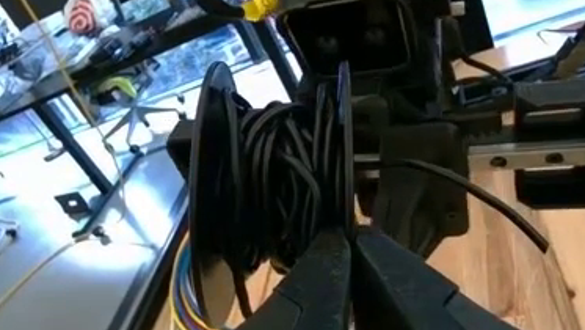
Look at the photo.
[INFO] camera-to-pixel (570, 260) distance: 16.8 in.
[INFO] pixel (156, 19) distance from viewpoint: 91.1 in.
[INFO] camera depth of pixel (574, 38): 22.8 in.
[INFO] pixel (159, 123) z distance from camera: 142.6 in.
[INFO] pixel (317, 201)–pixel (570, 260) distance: 15.1 in.
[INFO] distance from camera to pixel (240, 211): 5.3 in.
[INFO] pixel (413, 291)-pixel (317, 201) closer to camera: Pixel (413, 291).
